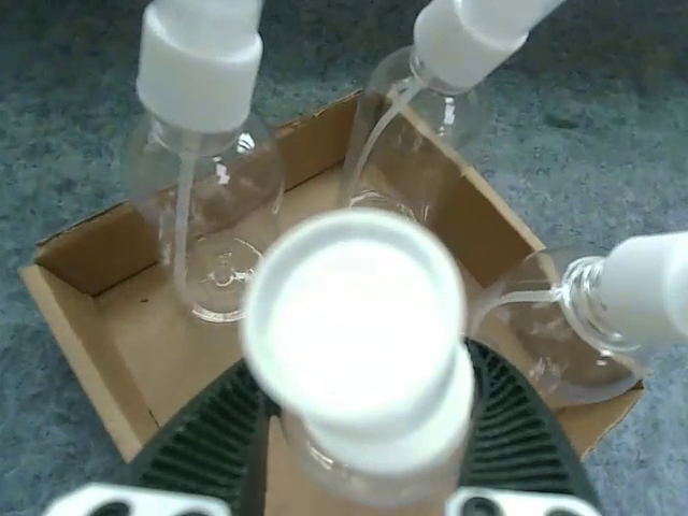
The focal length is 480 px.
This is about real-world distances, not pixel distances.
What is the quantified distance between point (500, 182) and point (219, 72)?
0.186 m

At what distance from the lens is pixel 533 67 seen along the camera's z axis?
288 millimetres

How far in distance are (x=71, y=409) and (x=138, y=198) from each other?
0.101m

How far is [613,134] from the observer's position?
277mm

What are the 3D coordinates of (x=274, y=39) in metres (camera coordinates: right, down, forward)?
(-0.044, -0.117, 0.260)

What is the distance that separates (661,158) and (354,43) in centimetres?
18.5

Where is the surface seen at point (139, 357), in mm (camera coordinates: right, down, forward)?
(-81, 37, 182)

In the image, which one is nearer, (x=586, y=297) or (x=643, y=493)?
(x=586, y=297)

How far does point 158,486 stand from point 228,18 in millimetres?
78

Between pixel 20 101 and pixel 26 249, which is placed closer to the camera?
pixel 26 249

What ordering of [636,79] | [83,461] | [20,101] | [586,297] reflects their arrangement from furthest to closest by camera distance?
[636,79] → [20,101] → [83,461] → [586,297]

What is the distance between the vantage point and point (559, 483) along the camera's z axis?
0.079m

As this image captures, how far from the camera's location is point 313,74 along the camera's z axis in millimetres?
255

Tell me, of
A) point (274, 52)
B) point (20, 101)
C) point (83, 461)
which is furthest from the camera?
point (274, 52)

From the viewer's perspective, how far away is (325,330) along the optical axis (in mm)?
74

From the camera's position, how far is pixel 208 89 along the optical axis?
9.3 cm

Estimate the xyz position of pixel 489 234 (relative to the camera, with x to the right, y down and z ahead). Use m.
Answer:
(0.055, -0.010, 0.199)

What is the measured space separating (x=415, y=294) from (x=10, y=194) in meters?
0.199

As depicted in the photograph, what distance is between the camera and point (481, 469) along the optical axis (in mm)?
86

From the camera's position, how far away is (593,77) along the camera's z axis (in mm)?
293

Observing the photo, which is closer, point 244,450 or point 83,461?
point 244,450

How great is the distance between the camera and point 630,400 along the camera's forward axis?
0.169 meters

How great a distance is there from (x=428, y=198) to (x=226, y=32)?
91mm
